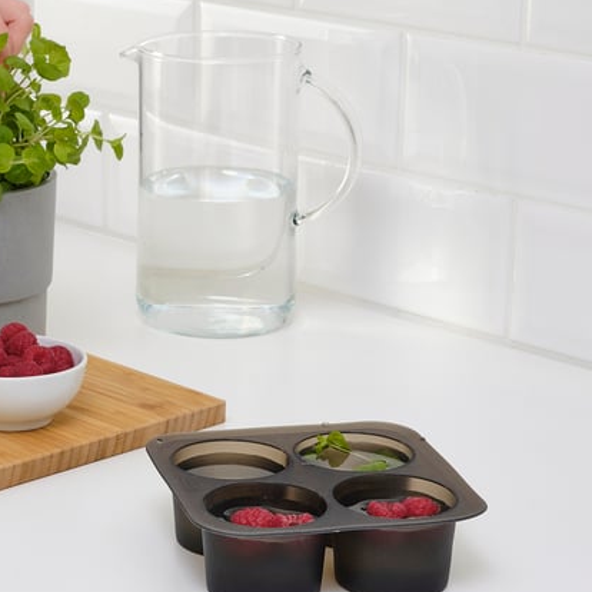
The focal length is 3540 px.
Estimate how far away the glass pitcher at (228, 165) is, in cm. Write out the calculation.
Edges: (242, 33), (242, 337)
Actual size ≈ 21.8 cm
Size in the image = 337 - 33 = 304 px
Depth = focal length · actual size / size in the image = 3540 · 21.8 / 304 = 253.9 cm
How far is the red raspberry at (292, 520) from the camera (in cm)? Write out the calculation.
Edges: (272, 519), (313, 521)
Actual size ≈ 2.5 cm
Size in the image = √((313 - 272)² + (521 - 519)²) = 41 px
Depth = focal length · actual size / size in the image = 3540 · 2.5 / 41 = 215.9 cm
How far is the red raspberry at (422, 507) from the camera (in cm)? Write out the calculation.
Edges: (404, 508), (441, 506)
Actual size ≈ 2.2 cm
Size in the image = √((441 - 404)² + (508 - 506)²) = 37 px
Depth = focal length · actual size / size in the image = 3540 · 2.2 / 37 = 210.5 cm
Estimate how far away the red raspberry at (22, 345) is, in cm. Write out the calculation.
Edges: (6, 352), (36, 336)
Actual size ≈ 2.2 cm
Size in the image = √((36 - 6)² + (352 - 336)²) = 34 px
Depth = focal length · actual size / size in the image = 3540 · 2.2 / 34 = 229.1 cm
